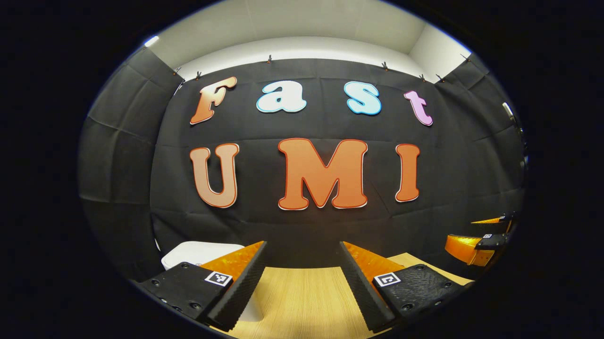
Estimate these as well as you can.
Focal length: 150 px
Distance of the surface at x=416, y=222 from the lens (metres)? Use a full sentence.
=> The camera is separated from the surface at x=416, y=222 by 0.618 metres.
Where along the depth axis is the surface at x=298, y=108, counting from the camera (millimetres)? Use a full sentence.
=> From the viewpoint of this photo, the surface at x=298, y=108 is 668 millimetres away.
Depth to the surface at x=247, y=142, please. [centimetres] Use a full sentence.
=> The range from the camera to the surface at x=247, y=142 is 64.5 centimetres.
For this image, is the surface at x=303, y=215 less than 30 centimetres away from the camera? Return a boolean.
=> False
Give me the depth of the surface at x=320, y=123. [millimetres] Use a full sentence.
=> The camera sees the surface at x=320, y=123 at a depth of 654 millimetres.
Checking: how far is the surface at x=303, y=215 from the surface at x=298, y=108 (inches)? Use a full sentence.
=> Measured point to point, the surface at x=303, y=215 and the surface at x=298, y=108 are 22.4 inches apart.
